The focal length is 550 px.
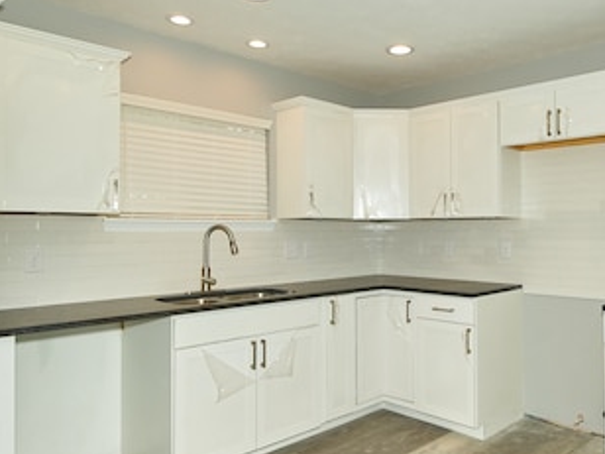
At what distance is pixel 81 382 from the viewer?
3.35 meters

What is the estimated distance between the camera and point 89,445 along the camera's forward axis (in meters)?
3.35

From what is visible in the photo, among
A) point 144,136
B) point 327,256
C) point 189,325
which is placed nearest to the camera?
point 189,325

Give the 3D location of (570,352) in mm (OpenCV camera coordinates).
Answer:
(1827, 856, 3482)

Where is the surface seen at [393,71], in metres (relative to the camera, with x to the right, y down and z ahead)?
(0.72, -1.19, 4.22)

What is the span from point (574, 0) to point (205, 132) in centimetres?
240

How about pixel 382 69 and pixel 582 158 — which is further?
pixel 382 69

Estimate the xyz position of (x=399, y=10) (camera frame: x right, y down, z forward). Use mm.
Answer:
(550, -1186, 3023)

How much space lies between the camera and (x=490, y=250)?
403 centimetres

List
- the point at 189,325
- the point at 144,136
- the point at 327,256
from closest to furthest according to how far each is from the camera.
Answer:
the point at 189,325 → the point at 144,136 → the point at 327,256

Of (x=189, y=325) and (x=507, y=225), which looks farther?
(x=507, y=225)

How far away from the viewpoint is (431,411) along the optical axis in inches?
143

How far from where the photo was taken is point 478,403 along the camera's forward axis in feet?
11.1

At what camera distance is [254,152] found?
162 inches

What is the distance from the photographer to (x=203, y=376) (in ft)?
9.99

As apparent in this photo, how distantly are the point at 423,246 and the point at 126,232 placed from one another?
7.51 feet

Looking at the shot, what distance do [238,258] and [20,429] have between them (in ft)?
5.08

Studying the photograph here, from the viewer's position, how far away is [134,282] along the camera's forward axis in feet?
11.5

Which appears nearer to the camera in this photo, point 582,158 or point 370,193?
point 582,158

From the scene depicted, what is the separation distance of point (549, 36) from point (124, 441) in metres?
3.52

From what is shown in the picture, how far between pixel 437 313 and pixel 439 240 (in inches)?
37.4

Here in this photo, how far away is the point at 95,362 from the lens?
134 inches

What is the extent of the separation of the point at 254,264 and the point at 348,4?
6.22 ft
